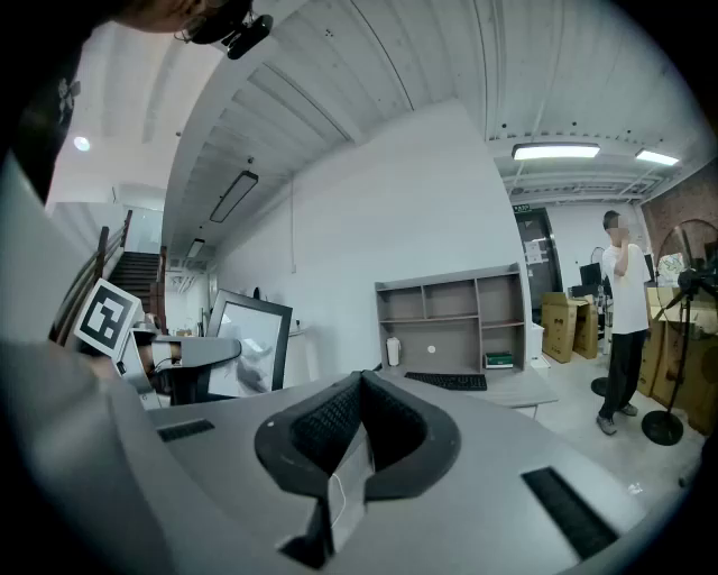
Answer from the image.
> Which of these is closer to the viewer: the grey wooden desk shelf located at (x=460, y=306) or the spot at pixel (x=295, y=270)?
grey wooden desk shelf located at (x=460, y=306)
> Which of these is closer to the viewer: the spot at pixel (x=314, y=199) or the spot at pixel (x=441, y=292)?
spot at pixel (x=441, y=292)
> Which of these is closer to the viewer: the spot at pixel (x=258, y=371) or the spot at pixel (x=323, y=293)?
spot at pixel (x=258, y=371)
